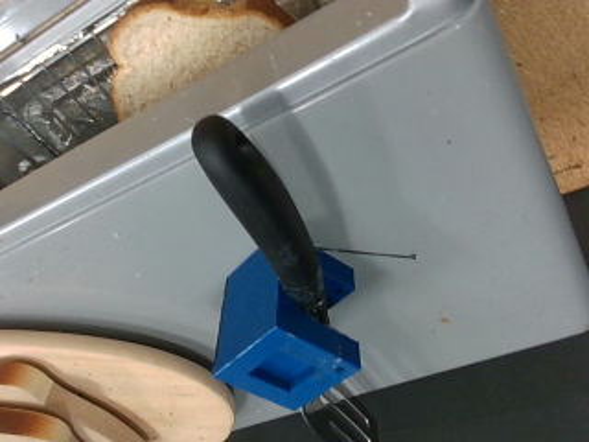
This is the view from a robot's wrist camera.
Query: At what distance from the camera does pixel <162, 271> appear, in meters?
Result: Approximately 0.246 m.
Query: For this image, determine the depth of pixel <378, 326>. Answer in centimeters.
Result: It's roughly 27.0 cm from the lens.
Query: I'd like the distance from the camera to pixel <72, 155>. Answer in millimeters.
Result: Looks like 231 mm.
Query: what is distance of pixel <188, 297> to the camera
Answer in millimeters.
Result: I'd say 257 mm.
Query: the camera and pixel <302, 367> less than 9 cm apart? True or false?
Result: False
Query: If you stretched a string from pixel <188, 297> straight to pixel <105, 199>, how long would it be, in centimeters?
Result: It comes to 6.2 cm.
